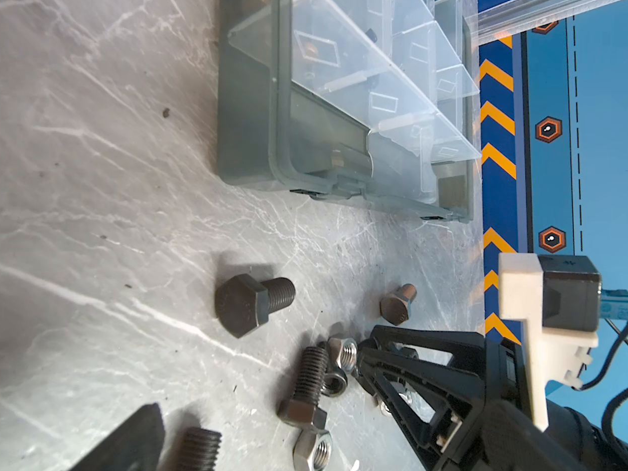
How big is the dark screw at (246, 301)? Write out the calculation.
Physical size ≈ 3.9 cm
Edges: (218, 318), (287, 278)
Size in the image = √((287 - 218)² + (318 - 278)²) = 80 px
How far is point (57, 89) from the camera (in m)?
0.112
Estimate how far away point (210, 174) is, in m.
0.158
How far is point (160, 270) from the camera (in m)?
0.139
